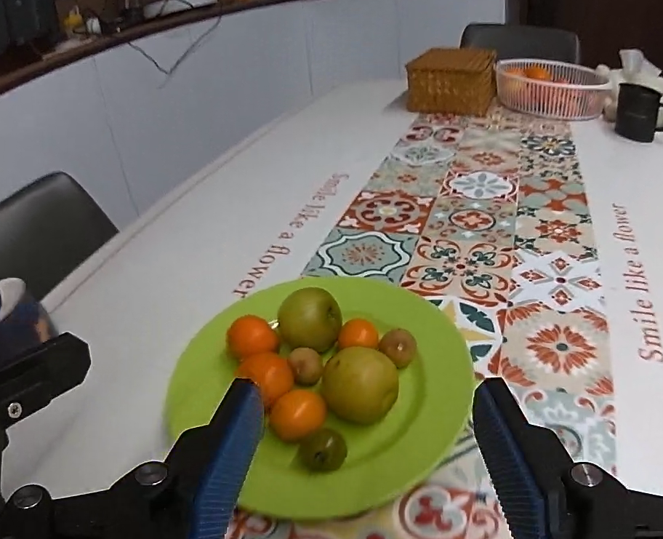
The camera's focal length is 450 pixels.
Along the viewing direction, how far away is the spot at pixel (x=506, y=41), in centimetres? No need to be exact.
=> 111 centimetres
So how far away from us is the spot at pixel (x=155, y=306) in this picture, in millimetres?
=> 429 millimetres
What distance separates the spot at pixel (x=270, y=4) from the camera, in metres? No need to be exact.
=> 1.55 metres
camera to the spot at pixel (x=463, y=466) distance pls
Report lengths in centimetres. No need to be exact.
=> 25 centimetres
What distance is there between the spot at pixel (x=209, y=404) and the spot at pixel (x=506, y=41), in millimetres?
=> 1247 millimetres
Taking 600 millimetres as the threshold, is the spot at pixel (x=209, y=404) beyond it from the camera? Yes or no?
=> No
